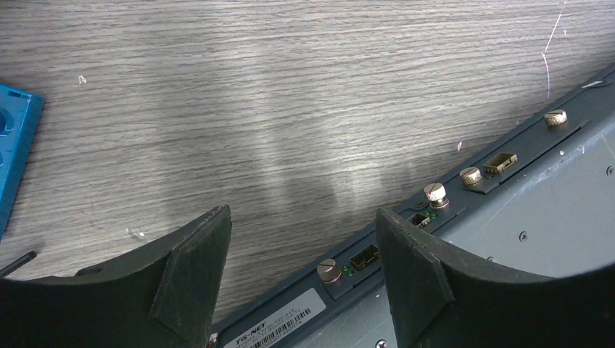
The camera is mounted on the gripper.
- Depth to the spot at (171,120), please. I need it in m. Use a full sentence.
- The camera sees the spot at (171,120) at a depth of 0.143 m.
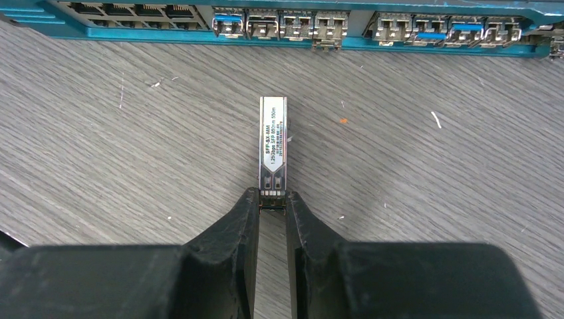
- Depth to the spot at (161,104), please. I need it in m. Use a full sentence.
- The camera sees the spot at (161,104) at a depth of 0.154 m.
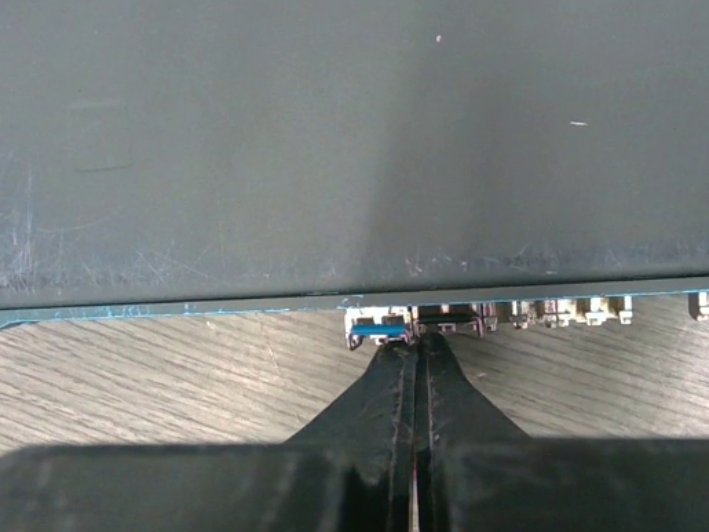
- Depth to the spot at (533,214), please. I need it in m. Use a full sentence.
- The camera sees the spot at (533,214) at a depth of 0.104 m.
